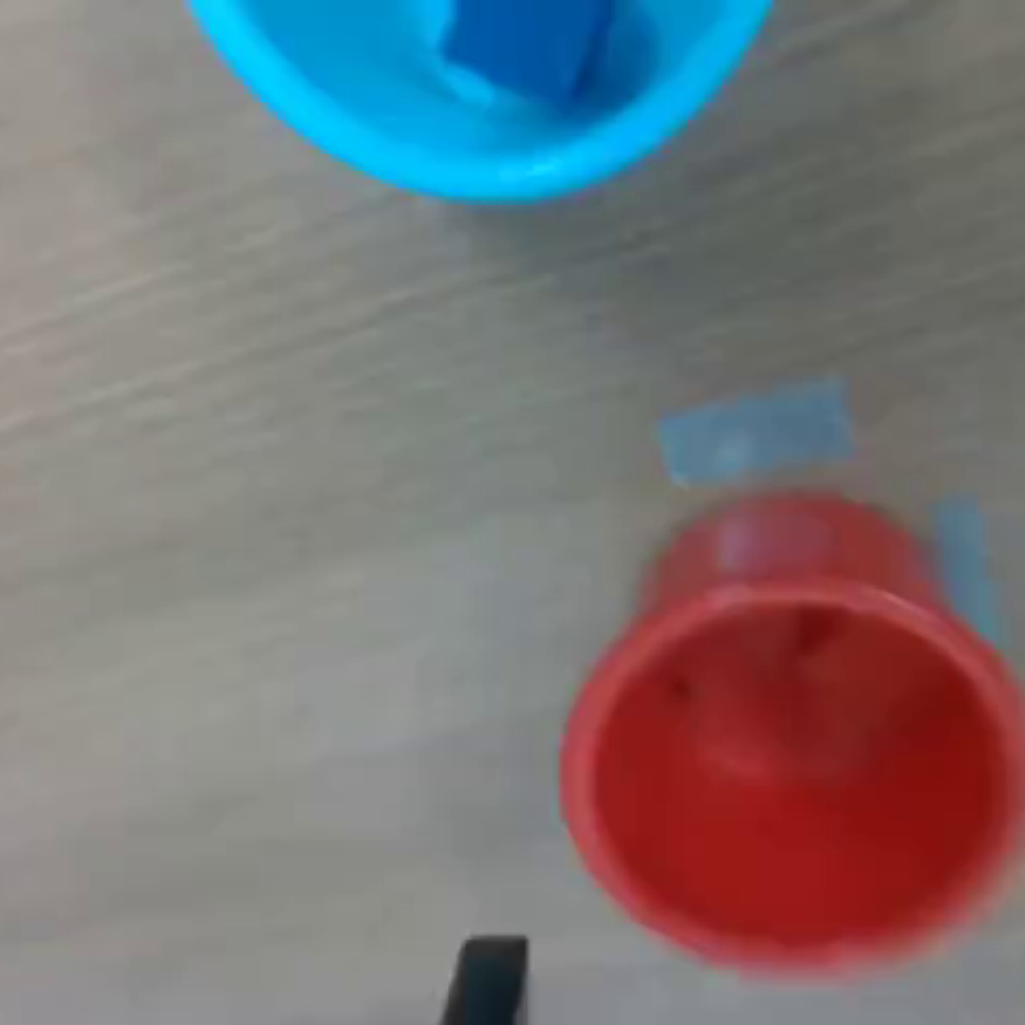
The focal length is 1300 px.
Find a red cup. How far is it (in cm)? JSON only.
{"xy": [799, 759], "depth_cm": 33.8}
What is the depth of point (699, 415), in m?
0.31
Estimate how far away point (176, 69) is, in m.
0.28
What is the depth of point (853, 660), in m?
0.32
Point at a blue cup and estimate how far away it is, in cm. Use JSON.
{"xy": [359, 75], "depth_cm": 23.5}
